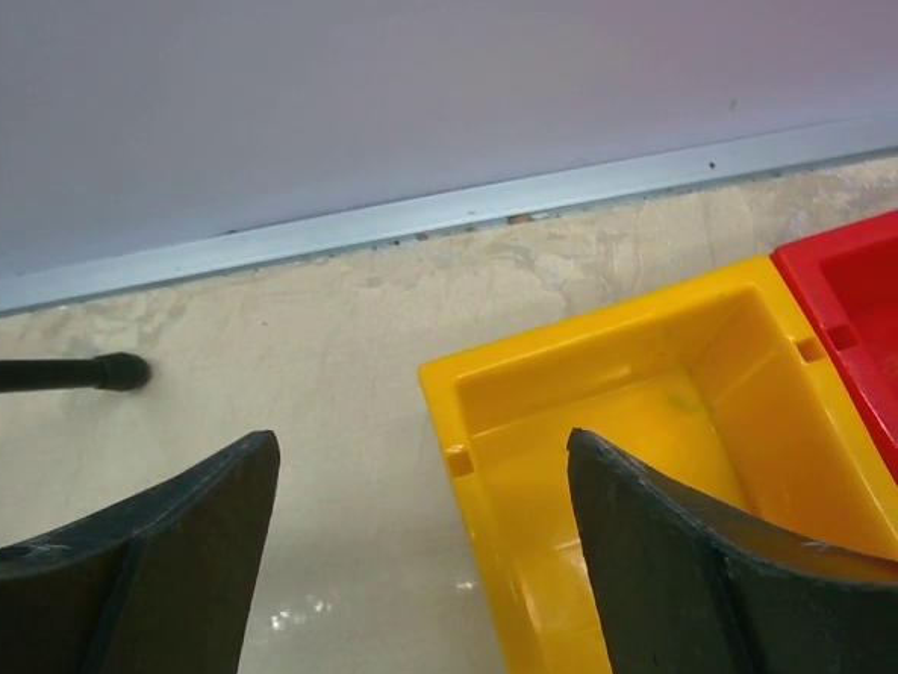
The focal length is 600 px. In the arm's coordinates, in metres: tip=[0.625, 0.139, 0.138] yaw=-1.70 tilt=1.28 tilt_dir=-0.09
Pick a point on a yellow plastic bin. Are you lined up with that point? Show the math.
Yellow plastic bin: pixel (704, 374)
Spot straight below the gripper: (437, 476)
Gap right in the image ~ 0.103 m
Gap up in the image ~ 0.052 m
Image right, in the arm's axes = (cos(yaw), sin(yaw)) = (cos(-1.70), sin(-1.70)) = (-0.129, -0.992)
Image up, in the arm's axes = (-sin(yaw), cos(yaw)) = (0.992, -0.129)
Move = gap right * image right + gap up * image up = 0.103 * (-0.129, -0.992) + 0.052 * (0.992, -0.129) = (0.038, -0.109) m
Goal = tip + move = (0.625, 0.139) + (0.038, -0.109) = (0.663, 0.030) m
Distance to move = sqrt(0.038**2 + (-0.109)**2) = 0.115 m
Lined up (within 0.02 m)? 0.115 >= 0.02, so no
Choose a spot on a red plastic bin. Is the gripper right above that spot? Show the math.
Red plastic bin: pixel (839, 271)
Spot straight below the gripper: (437, 476)
Gap right in the image ~ 0.136 m
Gap up in the image ~ 0.067 m
Image right, in the arm's axes = (cos(yaw), sin(yaw)) = (cos(-1.70), sin(-1.70)) = (-0.129, -0.992)
Image up, in the arm's axes = (-sin(yaw), cos(yaw)) = (0.992, -0.129)
Move = gap right * image right + gap up * image up = 0.136 * (-0.129, -0.992) + 0.067 * (0.992, -0.129) = (0.049, -0.144) m
Goal = tip + move = (0.625, 0.139) + (0.049, -0.144) = (0.674, -0.005) m
Distance to move = sqrt(0.049**2 + (-0.144)**2) = 0.152 m
Lined up (within 0.02 m)? 0.152 >= 0.02, so no
